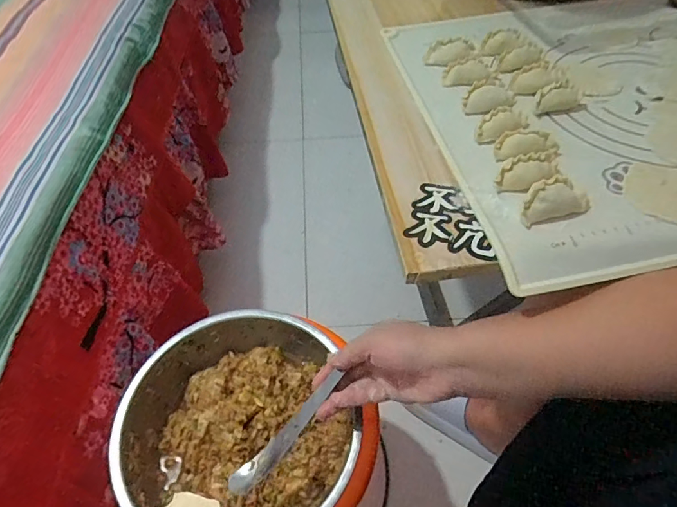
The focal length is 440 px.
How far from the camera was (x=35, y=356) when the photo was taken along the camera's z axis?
0.432 m

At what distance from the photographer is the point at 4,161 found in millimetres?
497

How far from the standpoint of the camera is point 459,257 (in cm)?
34.7

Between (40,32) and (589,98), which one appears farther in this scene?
(40,32)

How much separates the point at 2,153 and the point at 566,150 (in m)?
0.598

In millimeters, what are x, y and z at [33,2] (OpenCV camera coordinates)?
(-484, -397, 704)

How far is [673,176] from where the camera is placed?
0.382 meters

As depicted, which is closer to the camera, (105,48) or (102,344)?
(102,344)

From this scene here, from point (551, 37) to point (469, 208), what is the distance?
1.039 ft

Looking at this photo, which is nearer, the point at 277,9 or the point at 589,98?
the point at 589,98

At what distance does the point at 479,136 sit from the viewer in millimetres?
421

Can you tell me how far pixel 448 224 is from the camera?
0.369 metres

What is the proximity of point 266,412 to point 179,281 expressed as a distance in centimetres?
34.7

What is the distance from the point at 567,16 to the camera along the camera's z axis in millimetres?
561

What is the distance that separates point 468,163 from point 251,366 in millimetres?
314

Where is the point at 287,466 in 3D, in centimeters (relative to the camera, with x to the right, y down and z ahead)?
(-5.2, 21.8, 45.5)

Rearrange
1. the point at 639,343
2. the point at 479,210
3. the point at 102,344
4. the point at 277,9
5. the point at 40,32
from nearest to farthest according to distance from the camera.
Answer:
the point at 639,343, the point at 479,210, the point at 102,344, the point at 40,32, the point at 277,9

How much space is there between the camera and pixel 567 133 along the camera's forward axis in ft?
1.393

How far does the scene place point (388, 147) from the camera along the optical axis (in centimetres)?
42.2

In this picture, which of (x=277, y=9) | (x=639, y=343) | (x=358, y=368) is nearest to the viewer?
(x=639, y=343)

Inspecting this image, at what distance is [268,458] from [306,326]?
0.138 metres

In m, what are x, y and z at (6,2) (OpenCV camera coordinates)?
(-0.526, -0.398, 0.704)

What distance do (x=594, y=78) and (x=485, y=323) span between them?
1.089ft
